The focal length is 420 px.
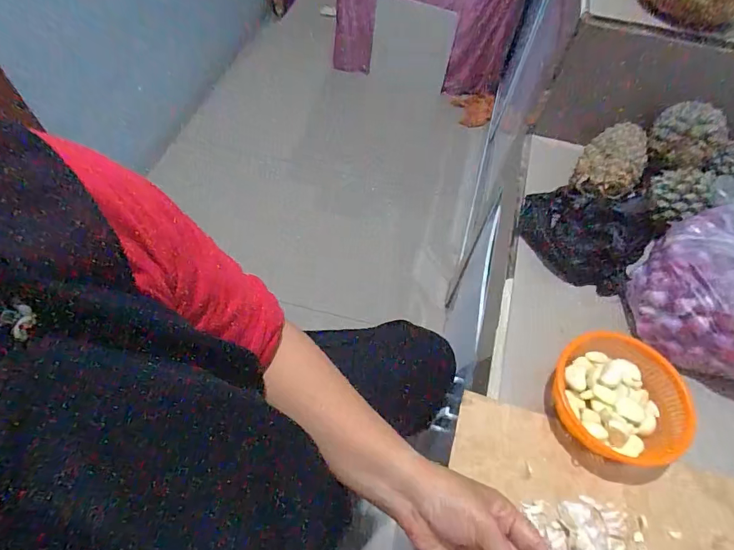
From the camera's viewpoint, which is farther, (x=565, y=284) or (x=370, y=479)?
(x=565, y=284)

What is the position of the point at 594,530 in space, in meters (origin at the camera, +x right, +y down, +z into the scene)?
(0.217, 0.244, 0.398)

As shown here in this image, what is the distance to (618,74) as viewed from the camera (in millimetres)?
632

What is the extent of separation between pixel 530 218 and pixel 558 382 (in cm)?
24.9

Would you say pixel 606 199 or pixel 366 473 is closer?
pixel 366 473

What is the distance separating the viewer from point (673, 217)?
0.565 m

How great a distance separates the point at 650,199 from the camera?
57.7 cm

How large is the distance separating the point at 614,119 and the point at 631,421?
0.494 meters

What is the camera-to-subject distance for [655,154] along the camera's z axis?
1.930ft

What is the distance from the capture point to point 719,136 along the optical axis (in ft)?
1.827

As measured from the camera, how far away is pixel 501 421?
18.00 inches

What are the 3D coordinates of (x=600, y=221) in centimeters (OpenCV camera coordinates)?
(32.3, -7.4, 57.8)

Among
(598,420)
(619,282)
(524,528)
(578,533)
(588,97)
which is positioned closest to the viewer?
(524,528)

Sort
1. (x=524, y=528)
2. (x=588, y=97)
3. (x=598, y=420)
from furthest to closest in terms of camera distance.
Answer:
(x=588, y=97), (x=598, y=420), (x=524, y=528)

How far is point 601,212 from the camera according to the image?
22.79 inches

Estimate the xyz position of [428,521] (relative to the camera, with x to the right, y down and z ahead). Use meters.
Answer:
(0.049, 0.197, 0.333)

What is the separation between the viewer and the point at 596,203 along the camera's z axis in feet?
1.911

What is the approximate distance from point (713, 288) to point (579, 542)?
0.993 feet

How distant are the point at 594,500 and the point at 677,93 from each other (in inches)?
23.27

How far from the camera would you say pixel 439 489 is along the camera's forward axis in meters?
0.341

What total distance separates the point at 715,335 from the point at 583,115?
0.413 meters

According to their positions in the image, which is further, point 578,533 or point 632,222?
point 632,222

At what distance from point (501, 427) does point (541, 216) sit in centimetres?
31.0
